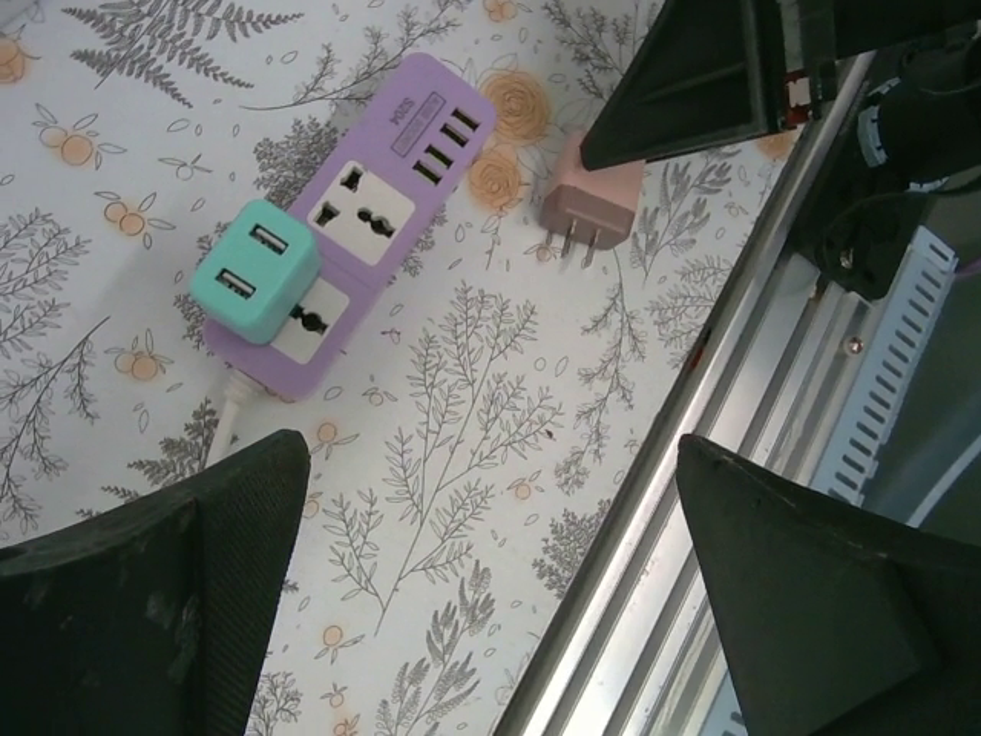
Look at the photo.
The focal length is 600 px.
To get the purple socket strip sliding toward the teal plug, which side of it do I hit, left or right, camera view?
right
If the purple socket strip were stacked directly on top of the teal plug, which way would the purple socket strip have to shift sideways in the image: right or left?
left
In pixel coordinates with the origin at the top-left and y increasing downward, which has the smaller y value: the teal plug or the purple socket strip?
the purple socket strip
